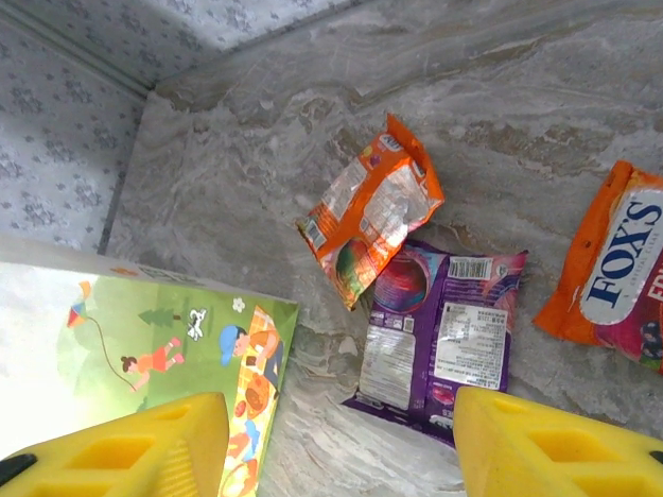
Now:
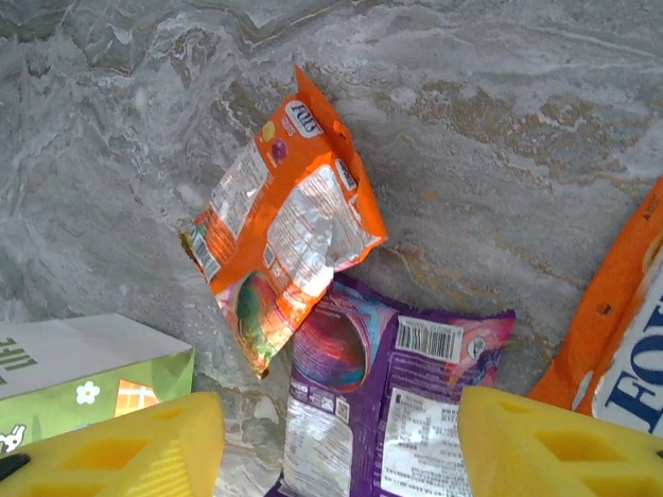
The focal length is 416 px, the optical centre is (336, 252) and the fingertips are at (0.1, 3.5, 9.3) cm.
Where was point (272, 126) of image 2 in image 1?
[370, 148]
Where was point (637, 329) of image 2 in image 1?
[604, 250]
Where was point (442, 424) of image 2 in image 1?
[478, 322]
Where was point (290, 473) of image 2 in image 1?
[365, 383]
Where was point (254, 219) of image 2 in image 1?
[354, 203]
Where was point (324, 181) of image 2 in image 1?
[404, 174]
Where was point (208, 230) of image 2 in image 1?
[319, 217]
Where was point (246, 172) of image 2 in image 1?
[351, 176]
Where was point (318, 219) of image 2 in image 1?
[399, 197]
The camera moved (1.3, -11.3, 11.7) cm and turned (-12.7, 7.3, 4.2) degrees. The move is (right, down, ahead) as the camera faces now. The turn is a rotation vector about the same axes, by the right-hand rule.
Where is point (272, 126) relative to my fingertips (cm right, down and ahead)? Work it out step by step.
Same point in image 1: (370, 148)
Lens distortion: small
With the camera's turn undone = (370, 148) rotated by (12.7, -7.3, -4.2) degrees = (305, 42)
Shift in y = 42 - 126 = -84 px
Pixels from centre = 42 - 252 = -210 px
Depth = (focal length * move down - pixels from centre * move ahead) / shift = (416 * (-11.3) - (-210) * 11.7) / (-84) = (-4700.8 - (-2457)) / (-84) = -2243.8 / (-84) = 26.7 cm
Right of the camera = (x - centre x) * depth / focal length = (272 - 336) * 26.7 / 416 = -4.1 cm
Down from the camera = (y - centre y) * depth / focal length = (126 - 252) * 26.7 / 416 = -8.1 cm
From the fingertips = (right, down, depth) - fingertips = (-4.1, -8.1, 26.7) - (0.1, 3.5, 9.3) = (-4.2, -11.6, 17.4) cm
Between the fingers? no
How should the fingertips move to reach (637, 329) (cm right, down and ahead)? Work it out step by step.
Same point in image 1: (604, 250)
Lens distortion: small
With the camera's turn undone = (604, 250) rotated by (12.7, -7.3, -4.2) degrees = (537, 142)
Shift in y = 142 - 329 = -187 px
Pixels from centre = 142 - 252 = -110 px
Depth = (focal length * move down - pixels from centre * move ahead) / shift = (416 * (-11.3) - (-110) * 11.7) / (-187) = (-4700.8 - (-1287)) / (-187) = -3413.8 / (-187) = 18.3 cm
Right of the camera = (x - centre x) * depth / focal length = (637 - 336) * 18.3 / 416 = 13.2 cm
Down from the camera = (y - centre y) * depth / focal length = (329 - 252) * 18.3 / 416 = 3.4 cm
From the fingertips = (right, down, depth) - fingertips = (13.2, 3.4, 18.3) - (0.1, 3.5, 9.3) = (13.1, -0.1, 9.0) cm
Between the fingers? no
